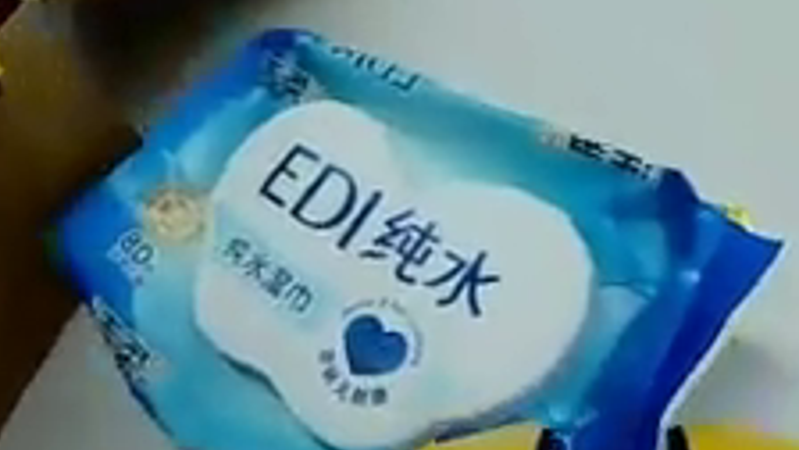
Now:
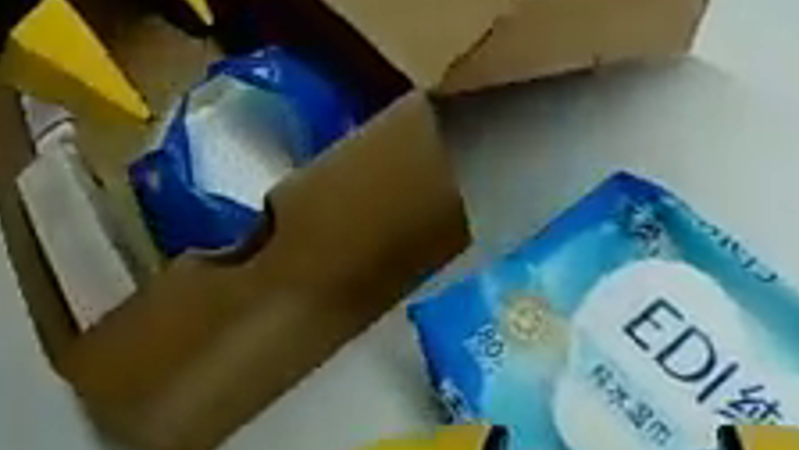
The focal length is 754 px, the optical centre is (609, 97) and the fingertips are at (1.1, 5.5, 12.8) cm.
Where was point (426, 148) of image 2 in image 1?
[54, 64]
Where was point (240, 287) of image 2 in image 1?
out of view
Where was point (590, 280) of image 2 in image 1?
[229, 150]
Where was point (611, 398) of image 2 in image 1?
[248, 270]
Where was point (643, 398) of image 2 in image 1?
[280, 261]
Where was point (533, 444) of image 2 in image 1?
[186, 349]
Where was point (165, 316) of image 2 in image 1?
out of view
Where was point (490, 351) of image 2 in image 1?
[138, 258]
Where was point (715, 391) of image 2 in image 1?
[357, 230]
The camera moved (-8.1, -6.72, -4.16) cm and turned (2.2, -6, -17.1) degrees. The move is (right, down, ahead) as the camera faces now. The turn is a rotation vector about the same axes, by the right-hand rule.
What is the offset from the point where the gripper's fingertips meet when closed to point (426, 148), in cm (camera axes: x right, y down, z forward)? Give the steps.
Same point in image 1: (54, 64)
Lens distortion: too large to triangulate
Estimated depth: about 24.9 cm
Right of the camera: about -6.2 cm
Down from the camera: about 1.7 cm
From the fingertips = (right, down, depth) - fingertips = (-6.2, 1.7, 24.9) - (1.1, 5.5, 12.8) = (-7.3, -3.8, 12.1) cm
Would the fingertips close on that exact spot? no
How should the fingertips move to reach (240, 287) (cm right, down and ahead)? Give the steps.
Same point in image 1: out of view, so can't triangulate
Estimated depth: about 21.2 cm
Right of the camera: about -11.6 cm
Down from the camera: about 6.0 cm
From the fingertips = (right, down, depth) - fingertips = (-11.6, 6.0, 21.2) - (1.1, 5.5, 12.8) = (-12.7, 0.5, 8.4) cm
Would the fingertips close on that exact spot? no
